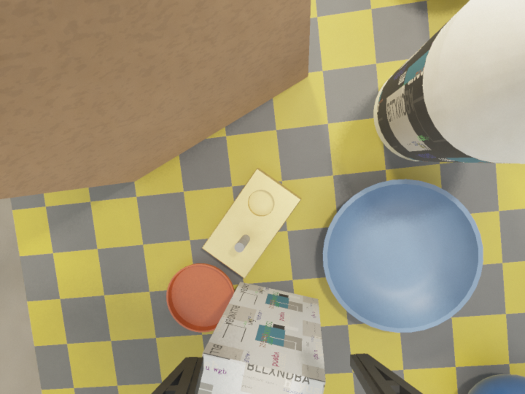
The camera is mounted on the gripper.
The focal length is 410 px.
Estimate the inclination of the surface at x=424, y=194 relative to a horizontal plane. 52°.
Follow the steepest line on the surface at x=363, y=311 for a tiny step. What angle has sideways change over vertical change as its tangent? 30°.
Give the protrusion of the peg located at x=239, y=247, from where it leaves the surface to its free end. 2.9 centimetres.
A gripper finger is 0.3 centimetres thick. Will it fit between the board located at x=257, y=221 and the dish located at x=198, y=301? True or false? True.
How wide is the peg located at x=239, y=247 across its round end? 0.6 centimetres.
